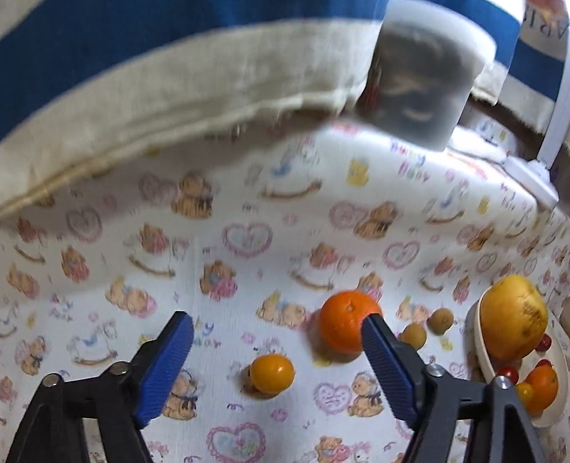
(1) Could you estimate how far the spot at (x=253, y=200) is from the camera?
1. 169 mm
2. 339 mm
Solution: 1.
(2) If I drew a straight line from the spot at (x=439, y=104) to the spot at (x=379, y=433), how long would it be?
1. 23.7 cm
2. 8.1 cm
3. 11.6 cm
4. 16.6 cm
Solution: 1.
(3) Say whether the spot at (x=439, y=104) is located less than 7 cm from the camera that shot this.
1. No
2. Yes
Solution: 1.
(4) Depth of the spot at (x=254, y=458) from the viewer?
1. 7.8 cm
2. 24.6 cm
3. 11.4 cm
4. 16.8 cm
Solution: 3.
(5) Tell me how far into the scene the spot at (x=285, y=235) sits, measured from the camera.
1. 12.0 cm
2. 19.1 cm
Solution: 2.
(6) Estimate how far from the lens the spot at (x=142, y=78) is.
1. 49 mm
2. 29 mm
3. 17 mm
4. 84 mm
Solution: 4.
